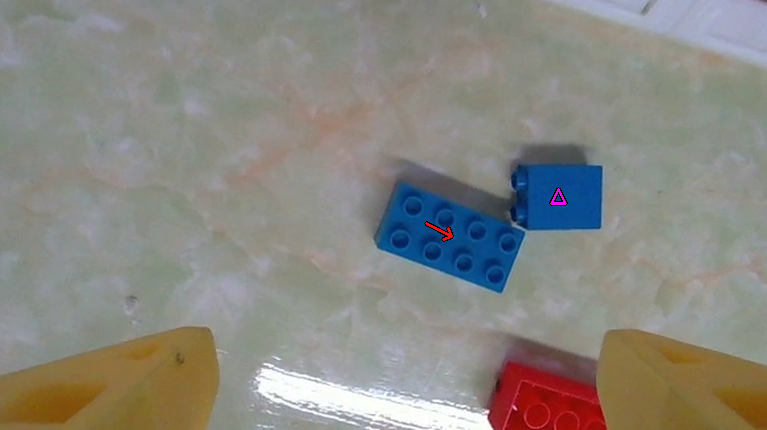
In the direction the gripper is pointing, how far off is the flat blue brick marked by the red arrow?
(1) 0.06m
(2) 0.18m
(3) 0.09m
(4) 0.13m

4

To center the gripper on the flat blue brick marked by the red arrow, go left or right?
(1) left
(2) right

2

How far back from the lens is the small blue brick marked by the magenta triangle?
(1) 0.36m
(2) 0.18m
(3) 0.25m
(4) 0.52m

3

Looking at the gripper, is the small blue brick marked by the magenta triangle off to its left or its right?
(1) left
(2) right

2

